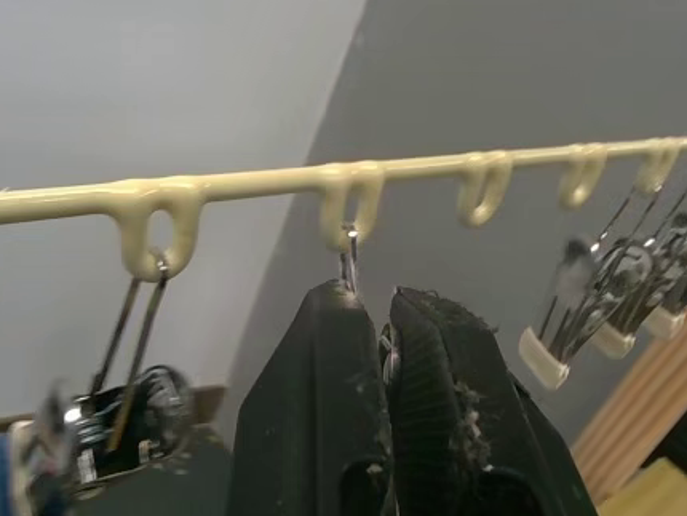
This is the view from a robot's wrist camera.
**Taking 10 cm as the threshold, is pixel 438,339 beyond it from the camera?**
No.

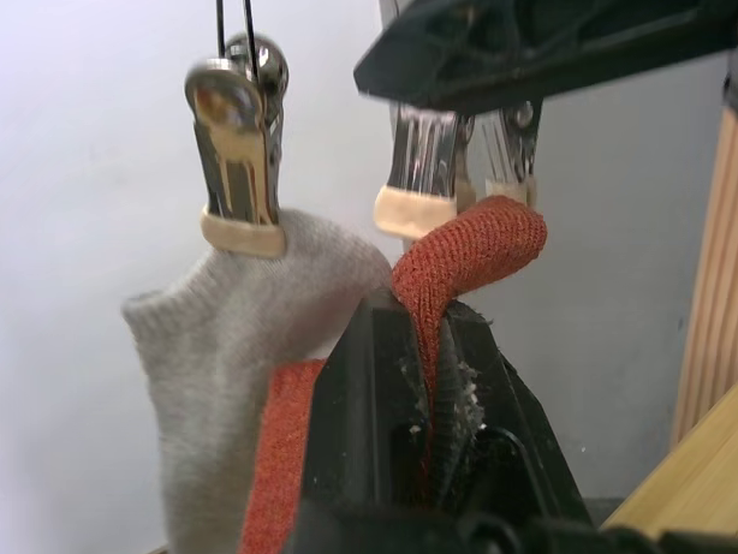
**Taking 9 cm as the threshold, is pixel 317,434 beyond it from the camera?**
No.

